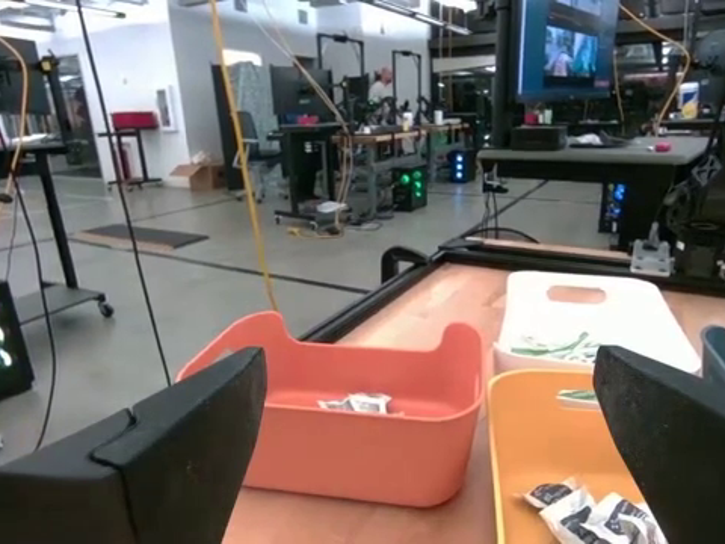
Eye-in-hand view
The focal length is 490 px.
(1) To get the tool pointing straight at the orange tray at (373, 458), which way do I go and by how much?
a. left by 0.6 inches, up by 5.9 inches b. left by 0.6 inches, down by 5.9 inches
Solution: b
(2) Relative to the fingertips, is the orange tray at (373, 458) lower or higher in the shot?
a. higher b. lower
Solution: b
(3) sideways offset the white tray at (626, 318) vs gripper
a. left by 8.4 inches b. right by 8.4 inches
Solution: b
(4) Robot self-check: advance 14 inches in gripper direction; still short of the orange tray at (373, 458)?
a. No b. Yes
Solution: a
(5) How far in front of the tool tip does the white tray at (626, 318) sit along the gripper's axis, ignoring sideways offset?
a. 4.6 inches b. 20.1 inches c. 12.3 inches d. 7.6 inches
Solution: c
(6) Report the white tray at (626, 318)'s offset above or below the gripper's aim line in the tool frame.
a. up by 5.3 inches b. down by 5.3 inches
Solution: b
